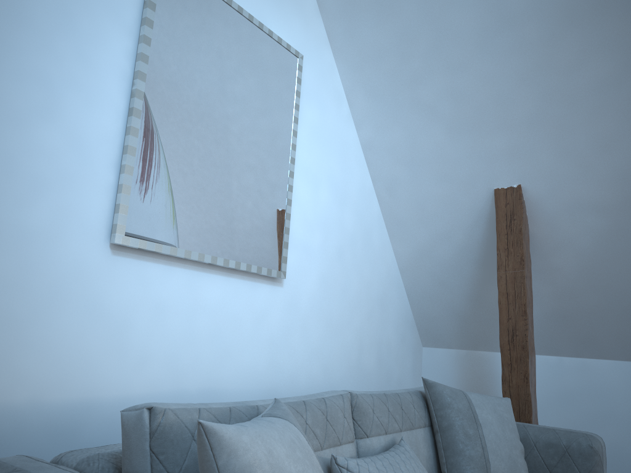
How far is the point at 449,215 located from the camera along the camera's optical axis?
335 centimetres

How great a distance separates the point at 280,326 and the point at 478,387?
1.77 m

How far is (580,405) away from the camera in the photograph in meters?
3.36

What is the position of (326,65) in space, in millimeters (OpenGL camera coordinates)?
(62, 978, -3125)

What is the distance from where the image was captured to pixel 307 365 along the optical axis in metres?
2.83

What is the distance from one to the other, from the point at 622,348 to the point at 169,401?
2641 mm

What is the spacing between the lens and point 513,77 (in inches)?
109

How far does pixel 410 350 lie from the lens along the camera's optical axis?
3837 mm

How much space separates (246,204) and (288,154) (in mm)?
423

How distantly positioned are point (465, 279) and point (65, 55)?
104 inches

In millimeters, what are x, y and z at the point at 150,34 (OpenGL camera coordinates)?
(-622, 762, -2056)

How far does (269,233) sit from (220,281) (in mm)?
363

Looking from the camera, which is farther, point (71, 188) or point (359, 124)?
point (359, 124)

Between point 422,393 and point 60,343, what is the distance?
5.22 ft

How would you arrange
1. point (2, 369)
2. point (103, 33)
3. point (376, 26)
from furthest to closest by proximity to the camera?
1. point (376, 26)
2. point (103, 33)
3. point (2, 369)

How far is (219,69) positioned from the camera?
2.36 m

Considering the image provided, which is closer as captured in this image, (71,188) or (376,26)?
(71,188)

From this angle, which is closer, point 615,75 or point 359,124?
point 615,75

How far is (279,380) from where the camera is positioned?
264 centimetres

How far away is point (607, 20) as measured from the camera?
246 cm

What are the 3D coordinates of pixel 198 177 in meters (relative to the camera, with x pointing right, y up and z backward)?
(-0.48, 0.24, -2.23)

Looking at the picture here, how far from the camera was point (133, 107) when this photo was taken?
1978 millimetres

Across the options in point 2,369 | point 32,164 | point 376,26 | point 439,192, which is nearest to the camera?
point 2,369
